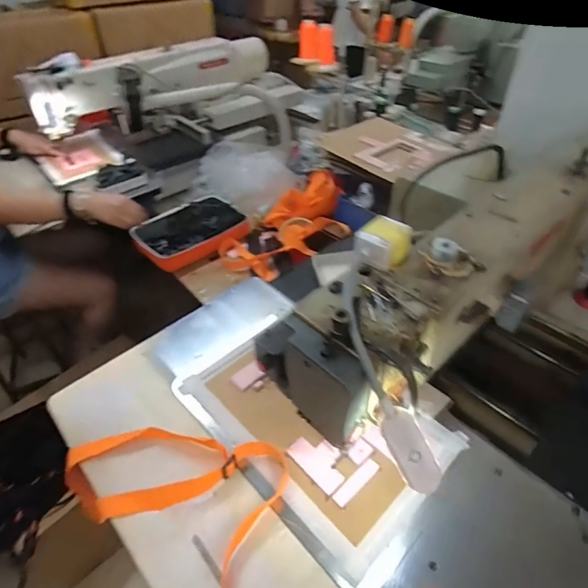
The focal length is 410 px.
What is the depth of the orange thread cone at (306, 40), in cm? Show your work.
Edge pixels: (308, 19), (307, 60)
Actual span ≈ 13.8 cm
Apparent span = sqrt((308 - 307)^2 + (60 - 19)^2) = 41 px
Depth = focal length * actual span / apparent span = 410 * 13.8 / 41 = 138.0 cm
